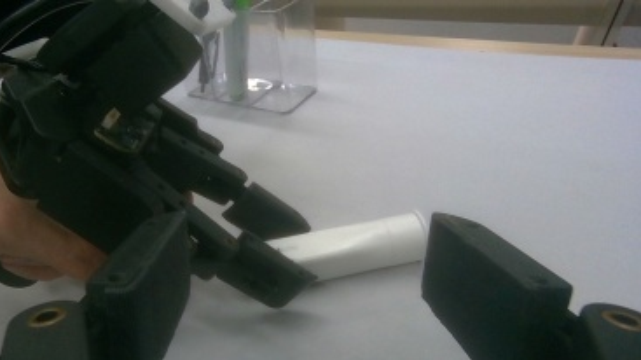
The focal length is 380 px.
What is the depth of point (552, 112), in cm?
29.0
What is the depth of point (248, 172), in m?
0.280
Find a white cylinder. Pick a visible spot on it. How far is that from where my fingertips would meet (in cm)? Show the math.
Where the fingertips would meet: pixel (302, 232), depth: about 11.2 cm
White cylinder: pixel (343, 250), depth: about 18.2 cm
Forward = object depth - fingertip depth = 18.2 - 11.2 = 7.0 cm
Right of the fingertips: about 2.5 cm
Down from the fingertips: about 1.3 cm
Straight-line distance = sqrt(forward^2 + right^2 + down^2) = sqrt(7.0^2 + 2.5^2 + 1.3^2) = 7.5 cm
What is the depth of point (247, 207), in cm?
20.0
